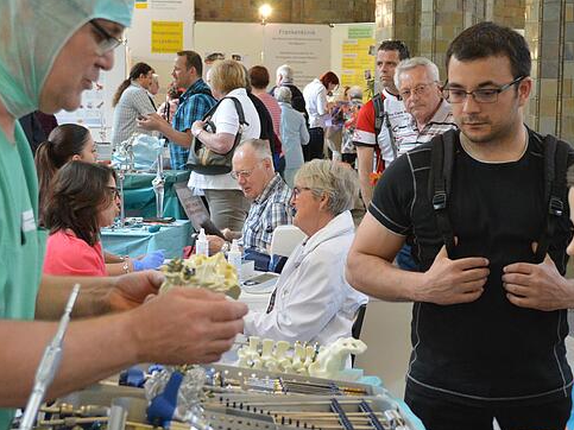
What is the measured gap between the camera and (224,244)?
6.12m

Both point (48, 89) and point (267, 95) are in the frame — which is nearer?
point (48, 89)

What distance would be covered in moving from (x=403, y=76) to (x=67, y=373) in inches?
170

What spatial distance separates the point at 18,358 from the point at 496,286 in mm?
1615

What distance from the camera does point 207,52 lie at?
21.6 meters

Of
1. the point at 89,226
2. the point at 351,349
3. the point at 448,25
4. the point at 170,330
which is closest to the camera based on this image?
the point at 170,330

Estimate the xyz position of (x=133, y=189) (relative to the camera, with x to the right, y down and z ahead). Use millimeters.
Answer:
(-1268, -211, 8377)

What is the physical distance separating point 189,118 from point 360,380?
219 inches

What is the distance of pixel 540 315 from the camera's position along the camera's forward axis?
2.73 metres

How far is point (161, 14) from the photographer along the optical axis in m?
21.0

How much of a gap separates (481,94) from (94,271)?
2271mm

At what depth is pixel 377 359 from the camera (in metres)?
4.42

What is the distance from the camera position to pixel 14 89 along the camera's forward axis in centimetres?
155

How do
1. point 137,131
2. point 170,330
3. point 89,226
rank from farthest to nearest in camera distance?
1. point 137,131
2. point 89,226
3. point 170,330

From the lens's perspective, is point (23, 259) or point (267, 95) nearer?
point (23, 259)

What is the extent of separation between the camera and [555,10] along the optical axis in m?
9.49

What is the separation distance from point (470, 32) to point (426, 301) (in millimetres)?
742

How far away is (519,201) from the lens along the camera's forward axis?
2701 mm

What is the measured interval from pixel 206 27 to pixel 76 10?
20555 millimetres

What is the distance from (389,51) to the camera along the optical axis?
23.7 feet

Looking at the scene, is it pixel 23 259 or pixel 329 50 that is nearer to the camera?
pixel 23 259

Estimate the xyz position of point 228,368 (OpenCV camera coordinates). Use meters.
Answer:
(-0.15, 0.38, 2.53)

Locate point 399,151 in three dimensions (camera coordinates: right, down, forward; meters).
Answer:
(0.72, -0.41, 6.49)
